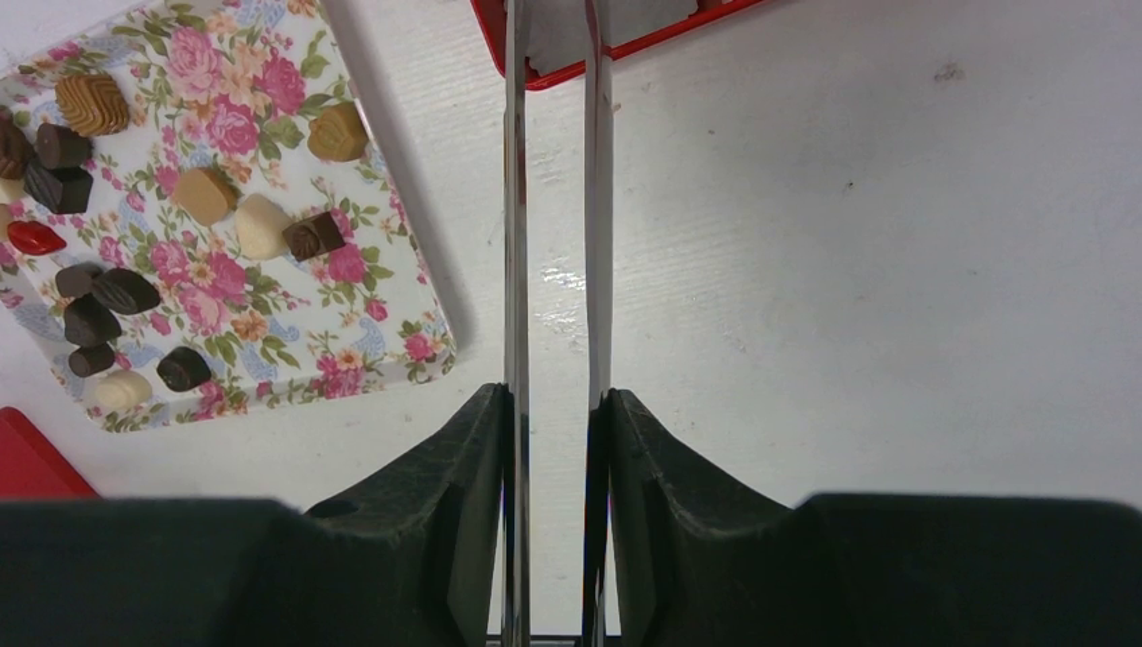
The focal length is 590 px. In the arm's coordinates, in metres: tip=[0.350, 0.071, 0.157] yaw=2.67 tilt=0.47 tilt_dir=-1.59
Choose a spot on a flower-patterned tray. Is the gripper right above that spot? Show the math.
Flower-patterned tray: pixel (322, 329)
Where the gripper would land: (626, 229)
Error right in the image ~ -0.176 m
Error up in the image ~ -0.072 m
Image right, in the arm's axes = (cos(yaw), sin(yaw)) = (cos(2.67), sin(2.67)) = (-0.891, 0.454)
Image up, in the arm's axes = (-sin(yaw), cos(yaw)) = (-0.454, -0.891)
Move = error right * image right + error up * image up = -0.176 * (-0.891, 0.454) + (-0.072) * (-0.454, -0.891) = (0.190, -0.016) m
Goal = tip + move = (0.350, 0.071) + (0.190, -0.016) = (0.540, 0.055) m
Length of the move = sqrt(0.190**2 + (-0.016)**2) = 0.191 m
Lined up (within 0.02 m)? 0.191 >= 0.02, so no
